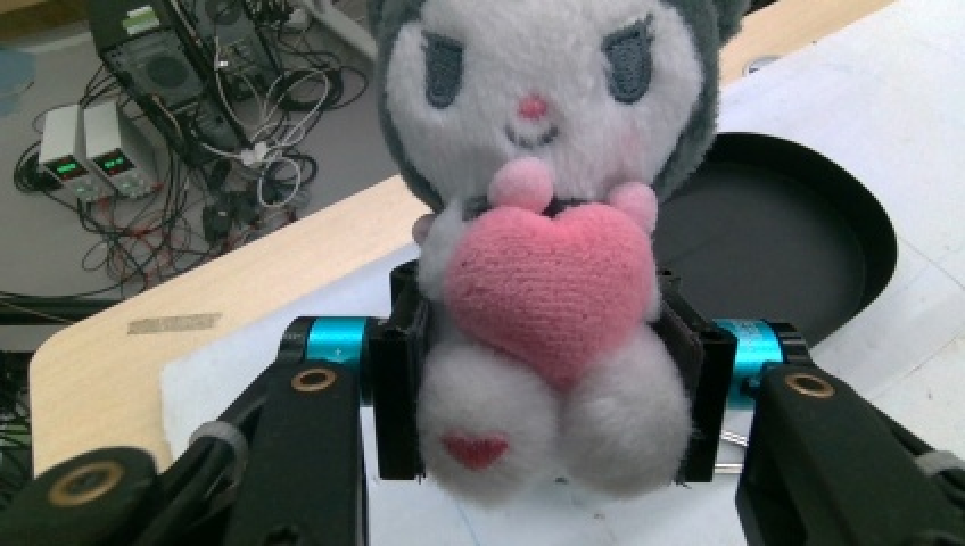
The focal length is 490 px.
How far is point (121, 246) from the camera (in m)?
1.216
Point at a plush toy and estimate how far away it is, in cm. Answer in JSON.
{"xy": [547, 96], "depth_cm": 6.1}
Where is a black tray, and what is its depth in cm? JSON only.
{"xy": [774, 244], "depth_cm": 33.1}
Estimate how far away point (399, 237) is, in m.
0.381
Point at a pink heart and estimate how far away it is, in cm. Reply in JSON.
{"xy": [547, 285], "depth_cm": 5.4}
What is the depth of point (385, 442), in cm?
7.7
